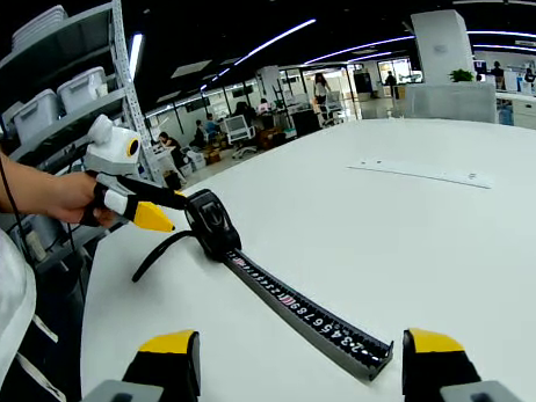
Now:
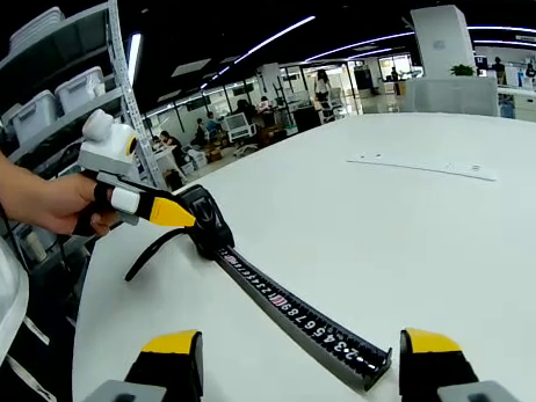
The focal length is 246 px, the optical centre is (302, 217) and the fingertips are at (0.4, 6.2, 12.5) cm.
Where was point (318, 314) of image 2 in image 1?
[325, 312]
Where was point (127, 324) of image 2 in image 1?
[134, 324]
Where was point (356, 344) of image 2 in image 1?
[361, 338]
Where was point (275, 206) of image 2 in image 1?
[280, 211]
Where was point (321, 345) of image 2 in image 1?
[329, 340]
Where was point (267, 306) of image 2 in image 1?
[276, 305]
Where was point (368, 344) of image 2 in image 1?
[372, 339]
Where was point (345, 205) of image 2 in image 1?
[347, 211]
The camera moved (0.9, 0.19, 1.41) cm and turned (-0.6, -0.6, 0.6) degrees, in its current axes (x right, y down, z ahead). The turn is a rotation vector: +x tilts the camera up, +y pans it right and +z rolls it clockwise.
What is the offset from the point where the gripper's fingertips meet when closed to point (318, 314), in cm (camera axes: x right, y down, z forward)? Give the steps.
Same point in image 1: (325, 312)
Lens distortion: too large to triangulate
Depth: about 16.8 cm
Right of the camera: about 1.1 cm
Down from the camera: about 7.0 cm
From the fingertips = (right, down, depth) - fingertips = (1.1, 7.0, 16.8) - (0.4, 6.2, 12.5) = (0.7, 0.8, 4.3) cm
If I closed now, would that point be between the fingertips? no
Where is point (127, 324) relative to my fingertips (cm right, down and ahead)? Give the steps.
Same point in image 1: (134, 324)
Lens distortion: too large to triangulate
Depth: about 20.7 cm
Right of the camera: about -20.0 cm
Down from the camera: about 12.3 cm
From the fingertips = (right, down, depth) - fingertips = (-20.0, 12.3, 20.7) - (0.4, 6.2, 12.5) = (-20.4, 6.1, 8.2) cm
If I closed now, would that point be between the fingertips? no
